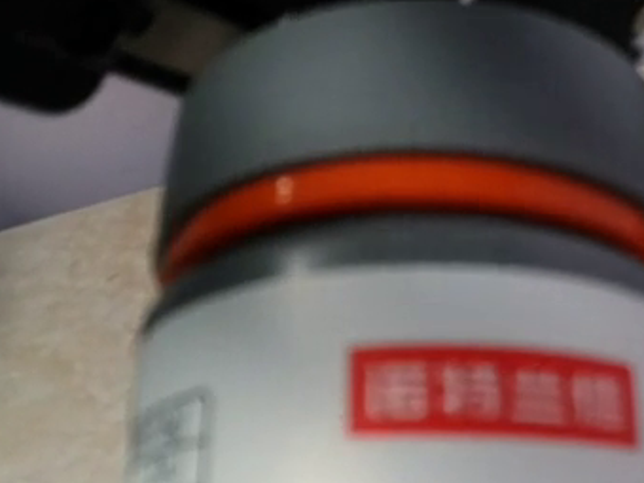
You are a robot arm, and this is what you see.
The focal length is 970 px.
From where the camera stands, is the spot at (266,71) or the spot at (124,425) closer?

The spot at (266,71).

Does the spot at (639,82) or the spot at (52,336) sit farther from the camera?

The spot at (52,336).

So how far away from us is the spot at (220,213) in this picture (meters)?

0.075 m.

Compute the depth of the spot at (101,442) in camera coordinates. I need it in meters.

0.464 m.

